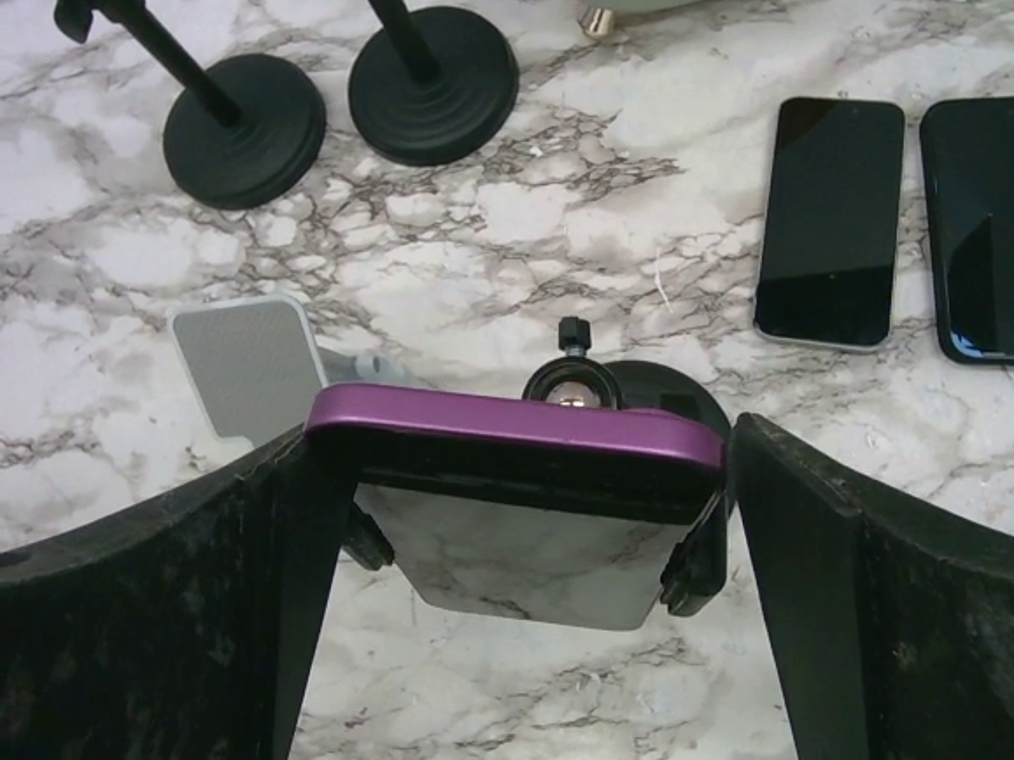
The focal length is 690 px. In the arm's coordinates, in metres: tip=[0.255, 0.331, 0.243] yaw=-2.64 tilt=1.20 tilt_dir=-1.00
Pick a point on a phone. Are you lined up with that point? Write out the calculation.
Phone: pixel (517, 438)
Where the gripper would land if lowered straight down: (538, 434)
Offset right in the picture: about 0.007 m (measured in the arm's xy plane; from this camera angle, the point appears left of the landing spot)
Offset up in the picture: about -0.008 m
Picture right, in the arm's axes = (cos(yaw), sin(yaw)) = (cos(-2.64), sin(-2.64)) = (-0.877, -0.481)
Picture up, in the arm's axes = (-sin(yaw), cos(yaw)) = (0.481, -0.877)
Move = offset right * picture right + offset up * picture up = 0.007 * (-0.877, -0.481) + (-0.008) * (0.481, -0.877) = (-0.010, 0.004) m
New position = tip + move = (0.255, 0.331) + (-0.010, 0.004) = (0.245, 0.335) m
Length of the move = sqrt((-0.010)^2 + 0.004^2) = 0.011 m
Lined up (within 0.02 m)? 0.011 < 0.02, so yes
